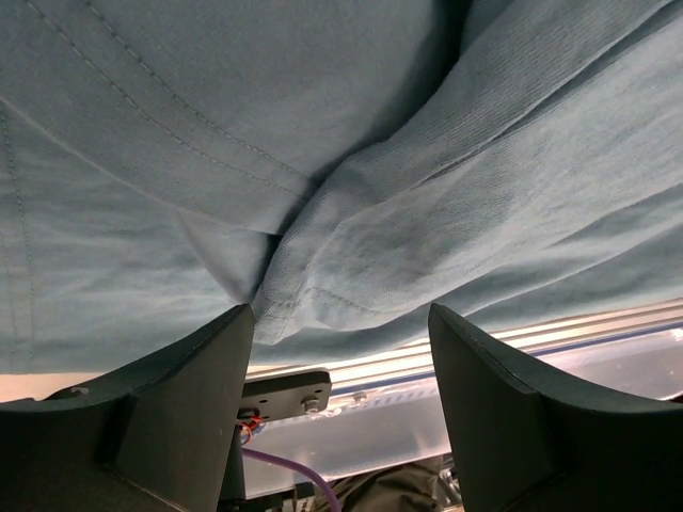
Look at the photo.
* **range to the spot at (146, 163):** 9 cm
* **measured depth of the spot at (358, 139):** 11 cm
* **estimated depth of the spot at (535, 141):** 9 cm
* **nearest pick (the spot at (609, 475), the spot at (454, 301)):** The spot at (609, 475)
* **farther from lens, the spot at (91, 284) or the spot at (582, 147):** The spot at (91, 284)
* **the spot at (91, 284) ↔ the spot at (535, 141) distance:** 16 cm
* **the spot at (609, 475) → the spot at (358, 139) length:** 8 cm
